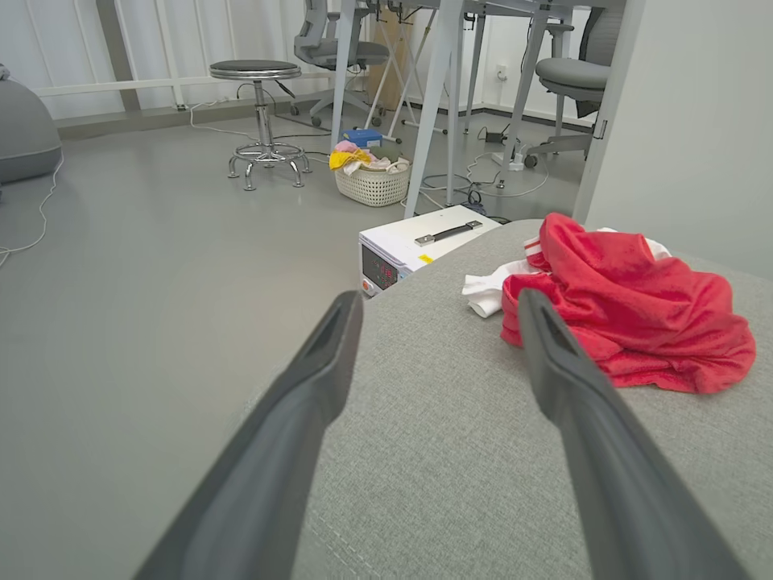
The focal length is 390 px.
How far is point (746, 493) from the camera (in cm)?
21.9
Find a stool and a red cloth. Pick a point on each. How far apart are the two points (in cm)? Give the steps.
Stool: pixel (264, 151), depth ≈ 165.3 cm
Red cloth: pixel (643, 308), depth ≈ 26.0 cm
Gap in the image plane ≈ 98.5 cm
Depth gap = 165.3 − 26.0 = 139.3 cm
Straight-line distance = √(gap in the image plane² + depth gap²) = √(98.5² + 139.3²) = 170.6 cm
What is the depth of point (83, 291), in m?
1.040
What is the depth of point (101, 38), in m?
2.037
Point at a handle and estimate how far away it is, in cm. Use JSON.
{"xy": [654, 538], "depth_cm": 4.9}
